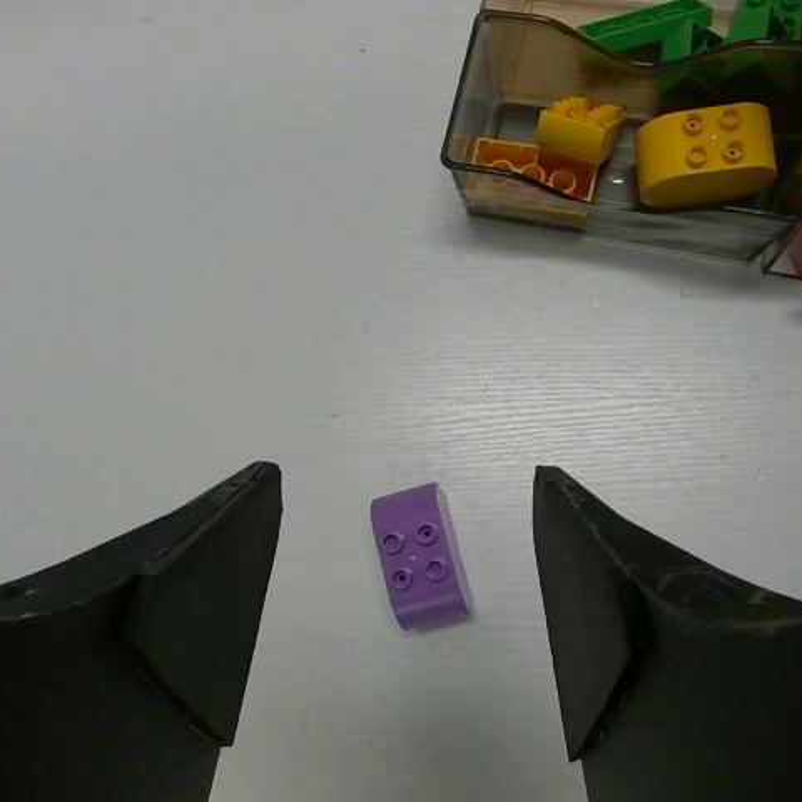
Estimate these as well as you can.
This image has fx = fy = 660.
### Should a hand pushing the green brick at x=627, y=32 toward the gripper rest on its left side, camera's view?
No.

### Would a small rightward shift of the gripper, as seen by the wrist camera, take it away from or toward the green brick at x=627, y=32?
Toward.

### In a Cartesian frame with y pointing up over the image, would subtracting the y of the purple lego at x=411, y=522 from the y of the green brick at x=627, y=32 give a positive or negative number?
Positive.

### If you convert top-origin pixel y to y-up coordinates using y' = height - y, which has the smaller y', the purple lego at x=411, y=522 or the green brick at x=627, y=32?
The purple lego.

